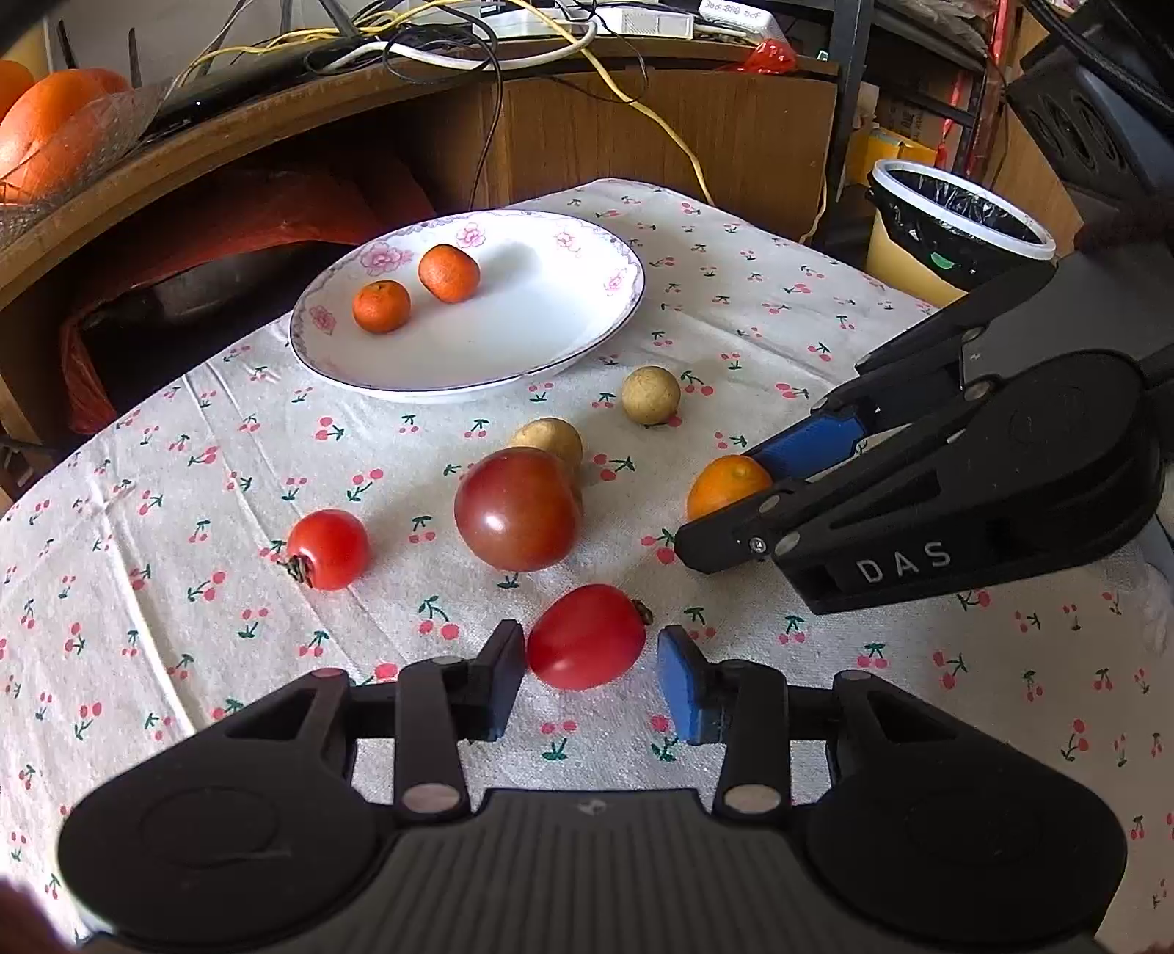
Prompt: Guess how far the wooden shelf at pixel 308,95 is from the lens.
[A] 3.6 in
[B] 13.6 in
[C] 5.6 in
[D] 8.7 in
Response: D

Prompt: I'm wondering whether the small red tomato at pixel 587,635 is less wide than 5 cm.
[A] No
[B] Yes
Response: B

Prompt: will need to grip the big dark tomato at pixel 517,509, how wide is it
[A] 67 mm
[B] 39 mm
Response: B

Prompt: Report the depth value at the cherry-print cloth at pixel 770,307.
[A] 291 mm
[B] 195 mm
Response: A

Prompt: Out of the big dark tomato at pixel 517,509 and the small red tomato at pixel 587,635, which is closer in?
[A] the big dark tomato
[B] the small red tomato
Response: B

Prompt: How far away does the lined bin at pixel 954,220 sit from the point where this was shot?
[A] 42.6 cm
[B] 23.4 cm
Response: A

